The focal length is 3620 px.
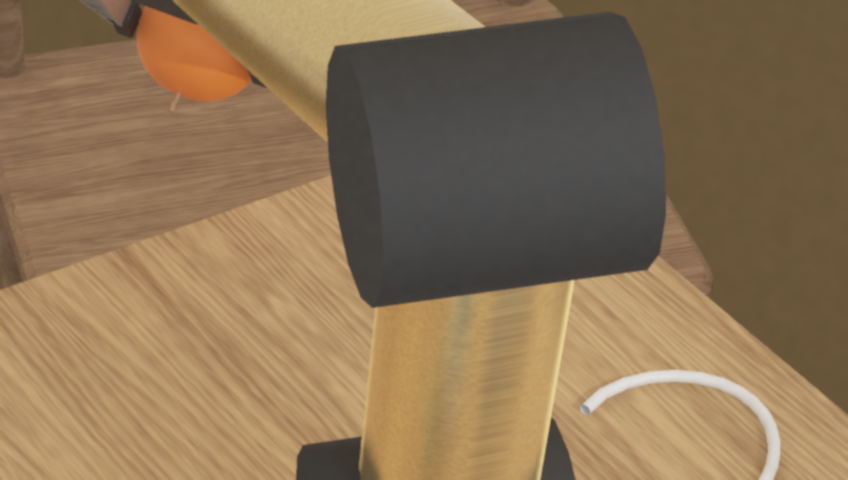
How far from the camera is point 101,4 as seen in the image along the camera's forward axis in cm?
170.0

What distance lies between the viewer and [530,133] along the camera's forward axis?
1.10m

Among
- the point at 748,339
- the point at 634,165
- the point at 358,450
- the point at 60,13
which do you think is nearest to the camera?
the point at 634,165

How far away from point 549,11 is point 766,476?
1094 millimetres

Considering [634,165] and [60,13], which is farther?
[60,13]

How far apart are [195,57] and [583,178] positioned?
2.126 ft

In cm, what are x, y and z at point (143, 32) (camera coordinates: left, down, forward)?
(13.5, -10.0, 174.3)

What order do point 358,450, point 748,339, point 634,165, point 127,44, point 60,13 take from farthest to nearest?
point 60,13 > point 127,44 > point 748,339 > point 358,450 > point 634,165

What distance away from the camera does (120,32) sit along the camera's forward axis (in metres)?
1.76

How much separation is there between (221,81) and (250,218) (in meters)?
0.08

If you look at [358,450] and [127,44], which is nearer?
[358,450]

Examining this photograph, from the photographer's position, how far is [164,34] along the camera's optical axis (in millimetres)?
1732

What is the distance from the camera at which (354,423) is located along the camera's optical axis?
5.399 feet

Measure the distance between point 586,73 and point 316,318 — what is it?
0.61 metres

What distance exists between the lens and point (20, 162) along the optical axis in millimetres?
2498

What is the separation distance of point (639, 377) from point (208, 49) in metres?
0.26

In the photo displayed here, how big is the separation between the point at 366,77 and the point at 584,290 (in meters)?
0.64

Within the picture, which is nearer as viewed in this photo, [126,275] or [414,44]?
[414,44]

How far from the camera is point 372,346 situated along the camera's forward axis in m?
1.22

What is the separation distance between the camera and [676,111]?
11.155 feet

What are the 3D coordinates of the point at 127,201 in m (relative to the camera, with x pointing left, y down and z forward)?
(0.201, -0.026, 2.459)

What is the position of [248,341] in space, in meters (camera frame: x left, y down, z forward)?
(0.082, 0.048, 1.697)

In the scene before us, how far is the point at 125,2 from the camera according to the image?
1732 millimetres
